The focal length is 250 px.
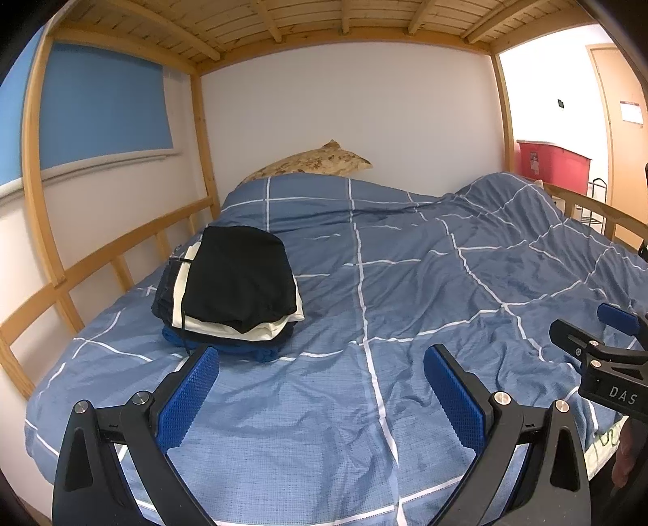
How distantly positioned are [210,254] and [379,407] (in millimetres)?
331

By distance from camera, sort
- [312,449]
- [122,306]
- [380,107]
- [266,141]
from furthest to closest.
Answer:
[266,141] → [380,107] → [122,306] → [312,449]

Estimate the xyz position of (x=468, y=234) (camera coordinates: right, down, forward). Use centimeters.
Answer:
(49.5, -13.5, 71.8)

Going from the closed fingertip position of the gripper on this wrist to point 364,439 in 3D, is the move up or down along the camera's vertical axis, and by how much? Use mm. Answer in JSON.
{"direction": "down", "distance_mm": 155}

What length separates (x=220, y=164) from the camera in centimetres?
130.7

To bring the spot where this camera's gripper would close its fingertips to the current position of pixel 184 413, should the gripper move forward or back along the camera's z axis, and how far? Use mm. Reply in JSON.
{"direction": "back", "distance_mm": 61}

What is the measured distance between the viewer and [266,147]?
124.5 cm

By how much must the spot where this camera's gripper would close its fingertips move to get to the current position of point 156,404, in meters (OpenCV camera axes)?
(-0.053, 0.008, -0.070)

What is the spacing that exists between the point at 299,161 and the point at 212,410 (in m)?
1.00

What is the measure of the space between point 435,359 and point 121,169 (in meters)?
1.17

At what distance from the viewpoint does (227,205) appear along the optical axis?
0.96 metres

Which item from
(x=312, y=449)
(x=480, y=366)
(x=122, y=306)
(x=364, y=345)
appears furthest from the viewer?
(x=122, y=306)

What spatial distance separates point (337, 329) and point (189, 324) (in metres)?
0.25

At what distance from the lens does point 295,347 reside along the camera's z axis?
1.361 feet

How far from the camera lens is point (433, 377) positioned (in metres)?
0.10

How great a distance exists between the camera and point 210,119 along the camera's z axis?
117.6 cm

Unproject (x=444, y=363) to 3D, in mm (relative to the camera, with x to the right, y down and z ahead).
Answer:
(51, 37, 89)

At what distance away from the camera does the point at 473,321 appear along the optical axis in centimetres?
40.6

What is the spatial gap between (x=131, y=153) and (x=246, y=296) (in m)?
0.96

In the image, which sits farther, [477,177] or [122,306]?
[477,177]

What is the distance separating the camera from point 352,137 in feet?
3.90

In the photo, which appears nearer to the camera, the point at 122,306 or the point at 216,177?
the point at 122,306

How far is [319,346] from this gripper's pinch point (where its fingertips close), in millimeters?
294

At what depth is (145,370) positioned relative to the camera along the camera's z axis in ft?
1.11

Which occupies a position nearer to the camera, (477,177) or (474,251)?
(474,251)

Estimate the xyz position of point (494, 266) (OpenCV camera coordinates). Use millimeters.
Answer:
(475, -23, 560)

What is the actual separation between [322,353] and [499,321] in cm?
34.3
